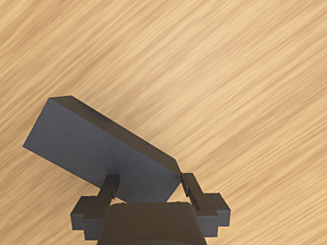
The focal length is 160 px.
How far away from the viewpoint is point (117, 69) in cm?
18.8

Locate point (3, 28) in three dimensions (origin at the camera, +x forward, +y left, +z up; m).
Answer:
(0.164, 0.175, 0.103)

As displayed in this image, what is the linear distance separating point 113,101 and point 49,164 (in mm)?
119

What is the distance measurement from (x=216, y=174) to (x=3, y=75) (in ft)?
0.95

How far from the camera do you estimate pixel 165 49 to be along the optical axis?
0.19m

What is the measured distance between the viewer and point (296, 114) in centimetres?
22.7

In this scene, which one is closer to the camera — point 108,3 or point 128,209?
point 128,209

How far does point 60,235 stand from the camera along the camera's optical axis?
0.734 ft

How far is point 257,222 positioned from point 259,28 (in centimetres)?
26.6

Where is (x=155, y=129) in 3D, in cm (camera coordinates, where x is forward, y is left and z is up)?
(20.8, 1.1, -0.9)

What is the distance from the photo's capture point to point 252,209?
0.25m

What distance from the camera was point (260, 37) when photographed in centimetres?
20.1

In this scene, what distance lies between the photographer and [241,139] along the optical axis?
225 mm

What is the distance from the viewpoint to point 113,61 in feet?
0.61

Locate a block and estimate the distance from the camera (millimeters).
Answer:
(102, 151), 157 millimeters

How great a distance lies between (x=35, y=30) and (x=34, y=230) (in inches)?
10.32
